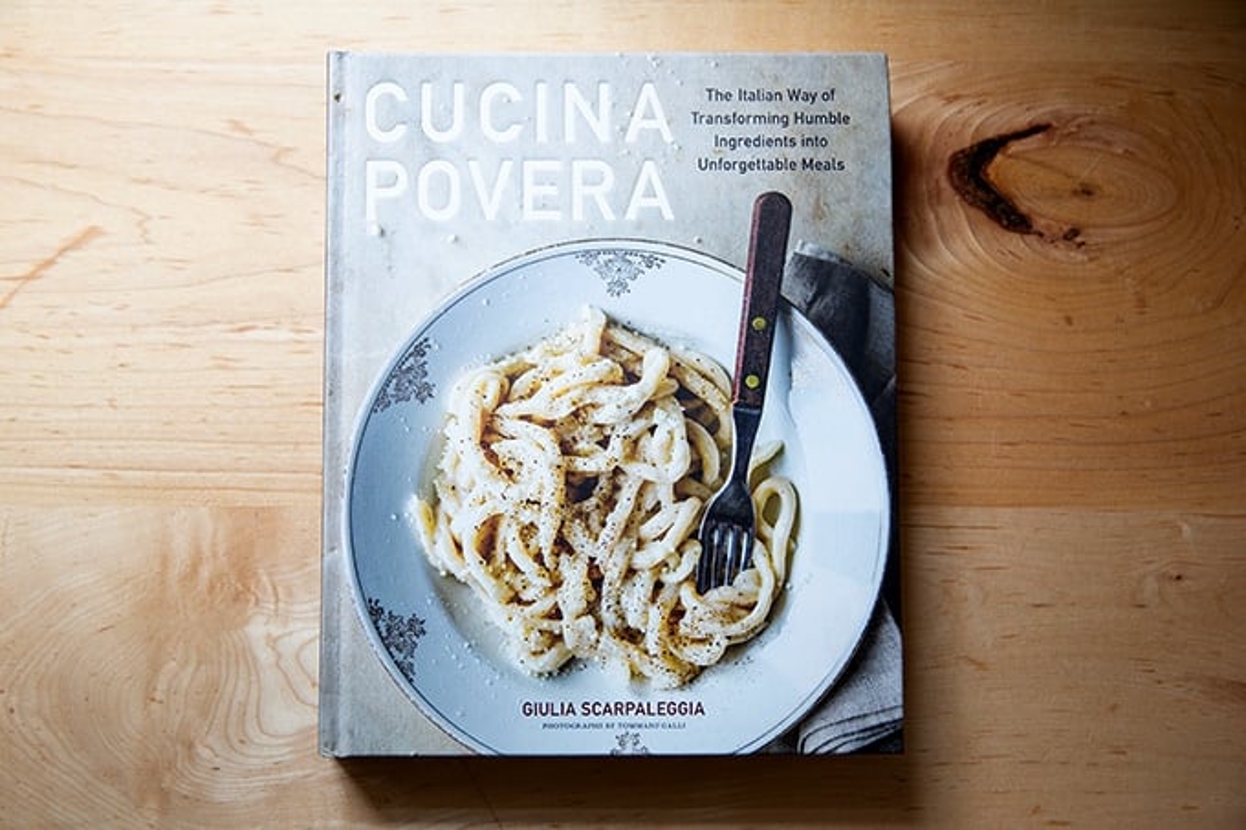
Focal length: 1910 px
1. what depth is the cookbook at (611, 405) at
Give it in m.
0.69
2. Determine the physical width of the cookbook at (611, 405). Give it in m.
0.21
